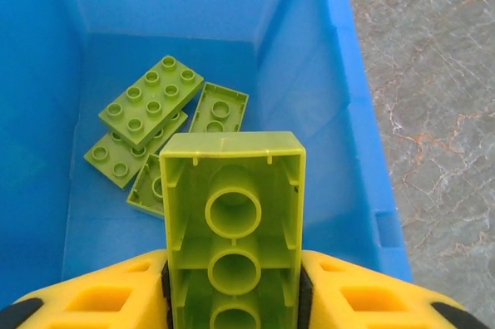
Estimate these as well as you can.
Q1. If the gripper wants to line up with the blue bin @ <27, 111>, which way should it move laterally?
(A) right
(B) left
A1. B

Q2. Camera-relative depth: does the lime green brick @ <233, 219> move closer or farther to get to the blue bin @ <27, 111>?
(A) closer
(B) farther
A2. B

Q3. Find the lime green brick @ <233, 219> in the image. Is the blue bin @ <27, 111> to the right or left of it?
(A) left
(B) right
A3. A

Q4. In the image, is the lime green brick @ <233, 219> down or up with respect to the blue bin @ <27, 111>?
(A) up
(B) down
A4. B

